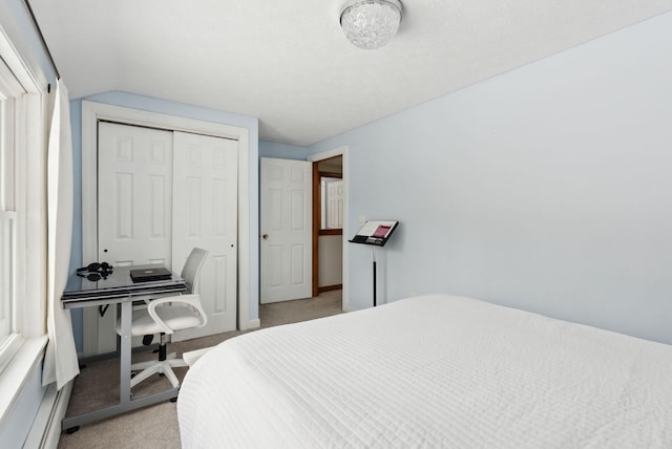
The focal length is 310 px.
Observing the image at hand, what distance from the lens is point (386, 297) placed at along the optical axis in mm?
3475

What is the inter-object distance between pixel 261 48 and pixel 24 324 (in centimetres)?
213

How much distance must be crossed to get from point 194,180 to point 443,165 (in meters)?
2.46

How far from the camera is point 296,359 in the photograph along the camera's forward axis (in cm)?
118

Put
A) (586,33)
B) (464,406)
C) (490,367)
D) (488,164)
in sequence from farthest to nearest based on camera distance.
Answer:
(488,164)
(586,33)
(490,367)
(464,406)

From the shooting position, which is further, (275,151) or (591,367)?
(275,151)

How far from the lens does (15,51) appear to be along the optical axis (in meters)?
1.36

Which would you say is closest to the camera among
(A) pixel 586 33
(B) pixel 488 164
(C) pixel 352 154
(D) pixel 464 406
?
(D) pixel 464 406

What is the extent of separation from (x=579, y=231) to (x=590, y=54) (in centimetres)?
112

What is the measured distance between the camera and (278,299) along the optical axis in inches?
177

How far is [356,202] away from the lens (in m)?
3.93

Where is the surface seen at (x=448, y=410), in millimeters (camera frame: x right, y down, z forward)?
(309, 511, 858)

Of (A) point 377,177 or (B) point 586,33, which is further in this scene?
(A) point 377,177

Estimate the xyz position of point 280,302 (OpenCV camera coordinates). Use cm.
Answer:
(-79, 112, 450)

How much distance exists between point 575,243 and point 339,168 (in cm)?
402

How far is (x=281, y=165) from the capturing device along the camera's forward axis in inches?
176

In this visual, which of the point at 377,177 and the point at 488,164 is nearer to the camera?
the point at 488,164

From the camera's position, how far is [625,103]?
184cm

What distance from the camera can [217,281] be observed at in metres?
3.37

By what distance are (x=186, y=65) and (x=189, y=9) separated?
2.27 ft

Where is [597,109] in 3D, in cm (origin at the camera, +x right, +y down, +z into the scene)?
(163, -71, 195)

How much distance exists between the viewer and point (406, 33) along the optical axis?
6.27ft

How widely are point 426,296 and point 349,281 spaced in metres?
1.93
